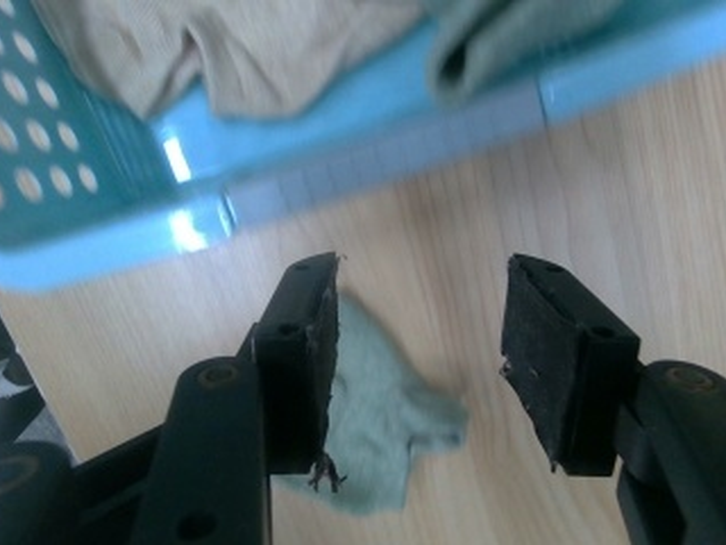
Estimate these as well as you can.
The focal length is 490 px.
| green cloth position in the image | <389, 414> |
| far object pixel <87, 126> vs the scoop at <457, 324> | No scoop in this image. |
